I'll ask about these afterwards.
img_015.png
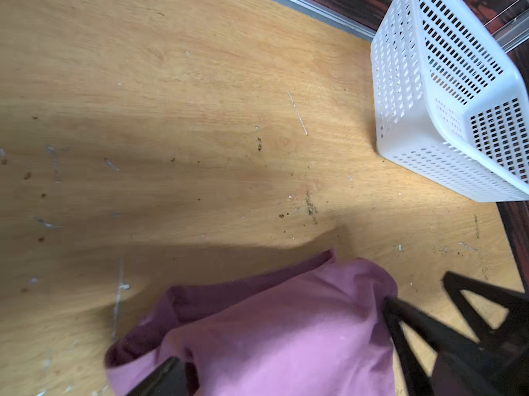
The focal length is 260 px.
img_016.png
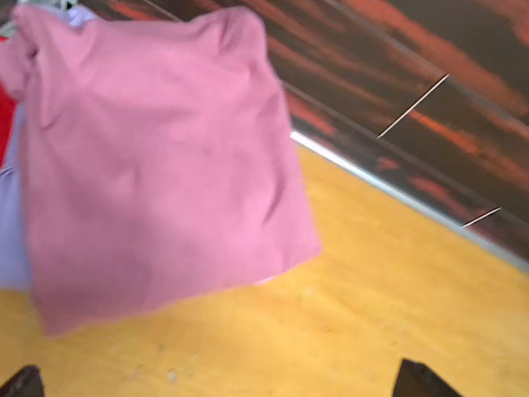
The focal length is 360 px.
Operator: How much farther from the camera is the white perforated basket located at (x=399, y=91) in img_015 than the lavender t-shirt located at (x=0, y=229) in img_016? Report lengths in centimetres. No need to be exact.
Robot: 10
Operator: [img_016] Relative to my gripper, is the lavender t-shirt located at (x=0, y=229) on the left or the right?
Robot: left
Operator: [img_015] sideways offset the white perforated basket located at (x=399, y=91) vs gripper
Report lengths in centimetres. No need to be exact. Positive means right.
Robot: +11
